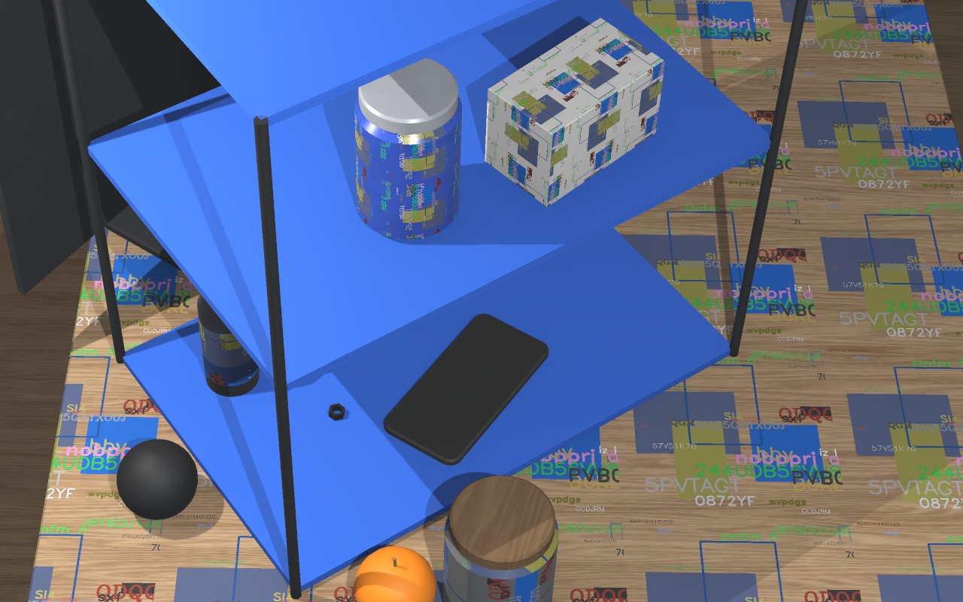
### The spot at (934, 66) — depth (m)? Reply in plain English.
The depth is 2.04m.

### Could you estimate how far the phone at (466, 389) is from the camera (m)? Reply in plain English.
Maybe 1.72m.

### am i right that the spot at (65, 337) is further from camera than the ball at (157, 479)
Yes

### What depth would a depth sensor at the camera report for the nut at (336, 408) (m)? Reply in plain English.
1.70m from the camera.

### The jar at (500, 543) vs the spot at (256, 378): is the first one farther from the camera?
No

### Which is closer to the camera if you compare the spot at (737, 190) and the spot at (348, 542)? Reply in plain English.
Should be the spot at (348, 542).

